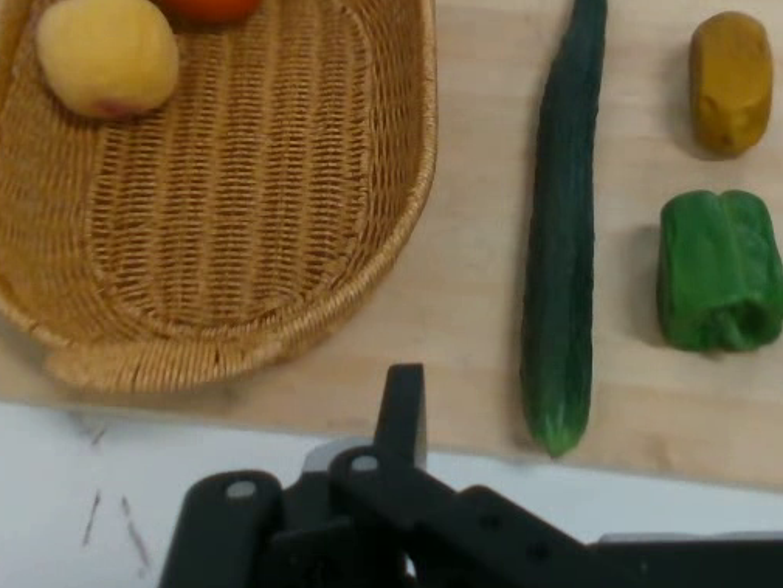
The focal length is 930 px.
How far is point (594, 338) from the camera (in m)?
0.540
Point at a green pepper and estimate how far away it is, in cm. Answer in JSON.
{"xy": [721, 281], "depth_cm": 48.8}
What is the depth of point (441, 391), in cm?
52.8
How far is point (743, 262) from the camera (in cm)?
49.2
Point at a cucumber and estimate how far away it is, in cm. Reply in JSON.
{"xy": [557, 328], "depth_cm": 50.0}
